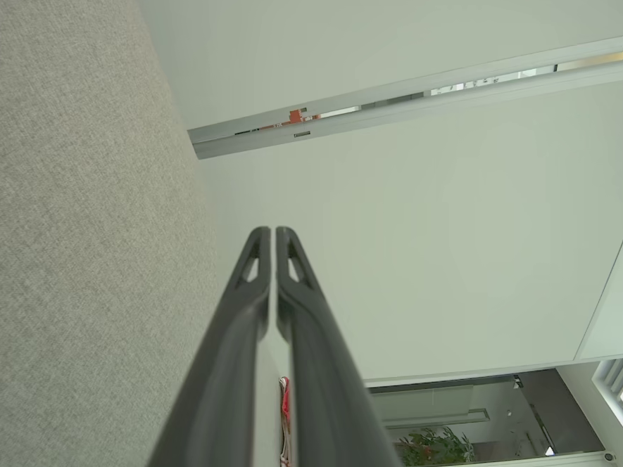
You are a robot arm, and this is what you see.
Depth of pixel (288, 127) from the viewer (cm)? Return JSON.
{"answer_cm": 72.4}
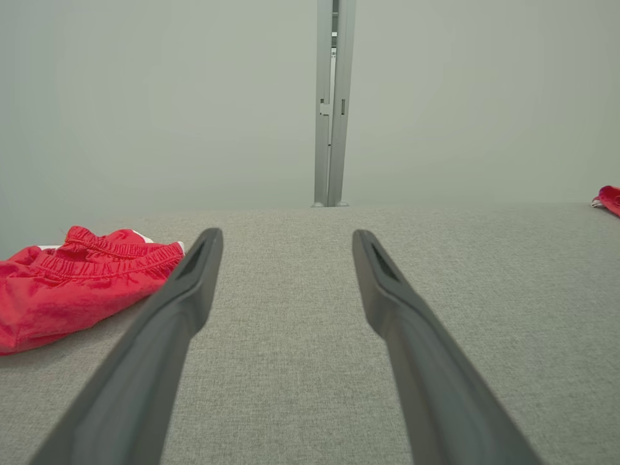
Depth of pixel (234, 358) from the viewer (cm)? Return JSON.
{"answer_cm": 25.0}
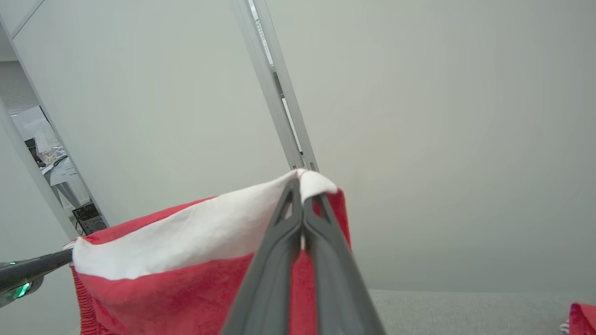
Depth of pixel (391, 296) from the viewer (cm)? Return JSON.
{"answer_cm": 37.8}
